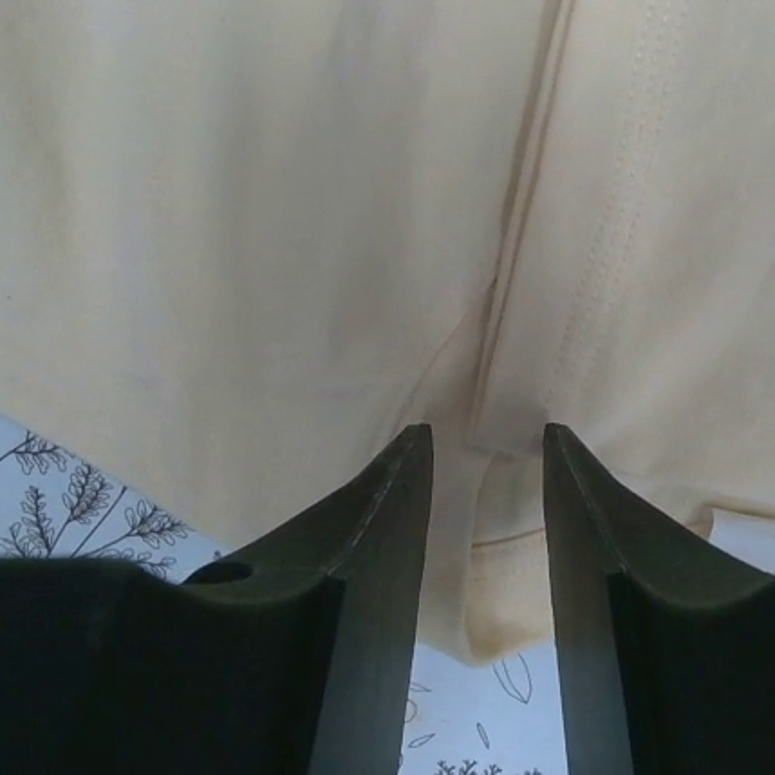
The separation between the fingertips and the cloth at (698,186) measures 0.07 m.
